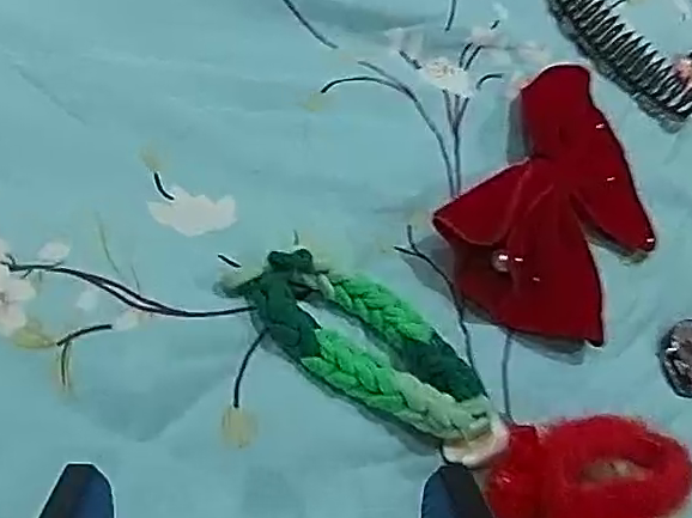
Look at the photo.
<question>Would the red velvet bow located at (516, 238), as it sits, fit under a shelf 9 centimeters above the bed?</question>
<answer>Yes.</answer>
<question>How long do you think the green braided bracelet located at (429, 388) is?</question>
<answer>About 8.1 centimeters.</answer>
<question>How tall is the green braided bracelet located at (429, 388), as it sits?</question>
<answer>About 2.5 centimeters.</answer>
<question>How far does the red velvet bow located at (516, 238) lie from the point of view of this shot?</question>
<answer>About 23.2 centimeters.</answer>
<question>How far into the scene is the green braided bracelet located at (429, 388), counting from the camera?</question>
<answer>About 20.8 centimeters.</answer>
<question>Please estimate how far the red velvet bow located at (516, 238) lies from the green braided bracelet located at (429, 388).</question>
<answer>About 6.2 centimeters.</answer>
